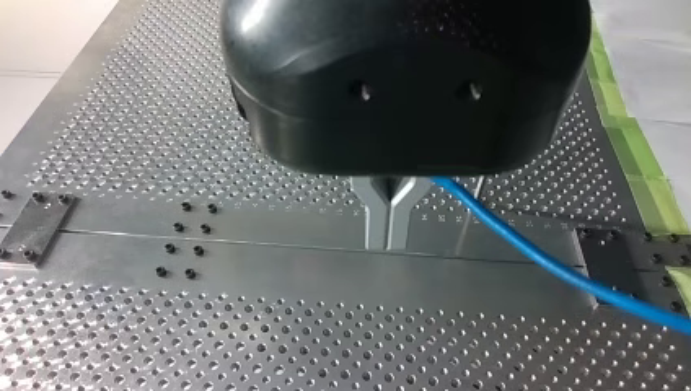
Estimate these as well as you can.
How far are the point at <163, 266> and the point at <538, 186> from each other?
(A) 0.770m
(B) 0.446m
(B) 0.446m
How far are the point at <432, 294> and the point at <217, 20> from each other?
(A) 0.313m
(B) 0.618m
(B) 0.618m
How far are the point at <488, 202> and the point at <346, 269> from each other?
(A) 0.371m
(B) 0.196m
(B) 0.196m
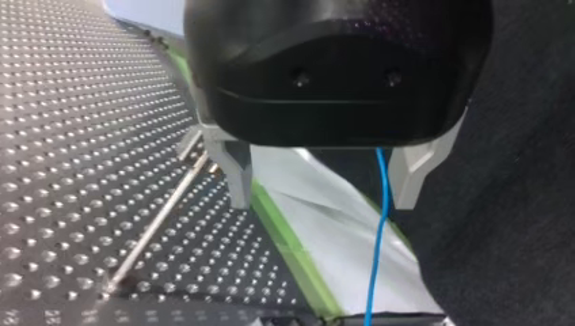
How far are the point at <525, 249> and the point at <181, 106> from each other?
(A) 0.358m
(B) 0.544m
(B) 0.544m
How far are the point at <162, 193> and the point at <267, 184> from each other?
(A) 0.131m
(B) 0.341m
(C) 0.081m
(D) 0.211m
(D) 0.211m
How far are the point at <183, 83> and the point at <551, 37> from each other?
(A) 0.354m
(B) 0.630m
(B) 0.630m
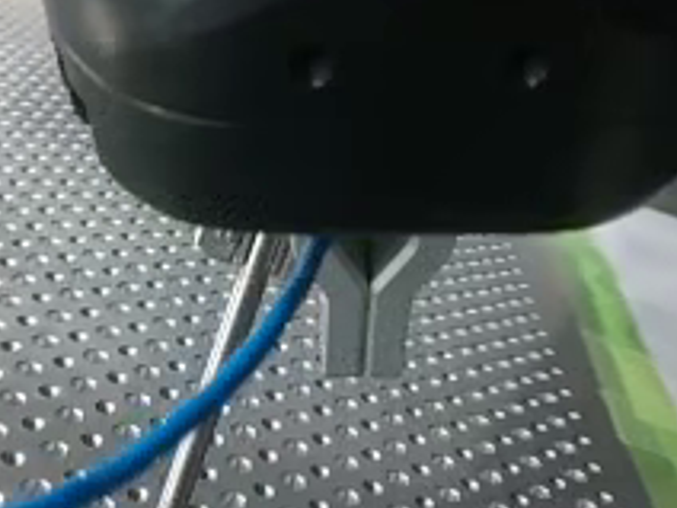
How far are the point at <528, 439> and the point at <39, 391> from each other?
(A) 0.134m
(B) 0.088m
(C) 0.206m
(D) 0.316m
(C) 0.206m
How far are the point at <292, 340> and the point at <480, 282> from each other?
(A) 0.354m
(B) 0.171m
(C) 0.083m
(B) 0.171m
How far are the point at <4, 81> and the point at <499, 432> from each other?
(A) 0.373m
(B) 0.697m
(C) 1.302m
(A) 0.373m
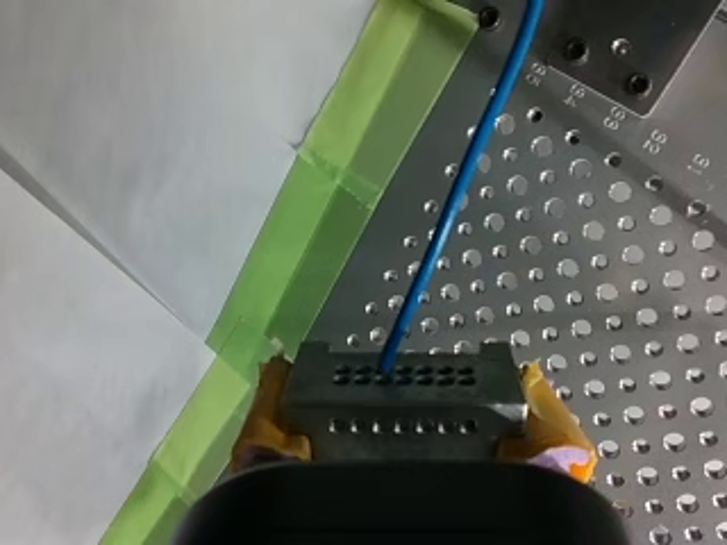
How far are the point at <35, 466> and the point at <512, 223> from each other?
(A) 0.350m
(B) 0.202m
(A) 0.350m
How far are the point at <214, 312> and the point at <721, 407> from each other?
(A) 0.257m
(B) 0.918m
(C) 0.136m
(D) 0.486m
(A) 0.257m
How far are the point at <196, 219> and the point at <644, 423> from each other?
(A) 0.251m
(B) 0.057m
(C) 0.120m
(A) 0.251m
